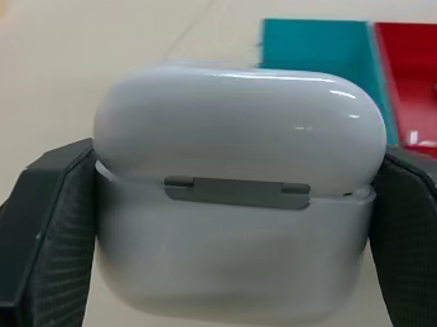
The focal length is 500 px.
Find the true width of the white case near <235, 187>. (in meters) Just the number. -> 0.05
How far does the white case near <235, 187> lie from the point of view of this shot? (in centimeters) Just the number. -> 8
